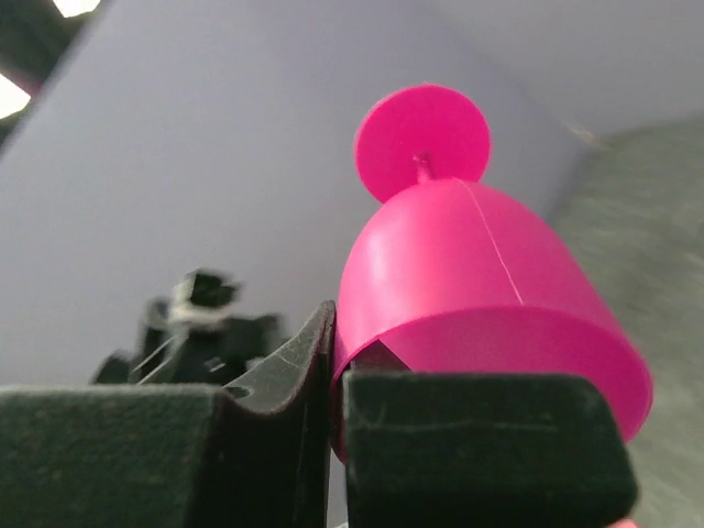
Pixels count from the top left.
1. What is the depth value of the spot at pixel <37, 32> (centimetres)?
206.0 cm
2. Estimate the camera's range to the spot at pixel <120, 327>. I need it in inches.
28.1 in
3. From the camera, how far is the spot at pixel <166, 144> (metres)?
0.717 m
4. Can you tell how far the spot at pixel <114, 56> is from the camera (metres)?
0.690 m
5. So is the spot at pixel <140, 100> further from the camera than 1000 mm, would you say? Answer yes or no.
No
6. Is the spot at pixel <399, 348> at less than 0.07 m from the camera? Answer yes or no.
No
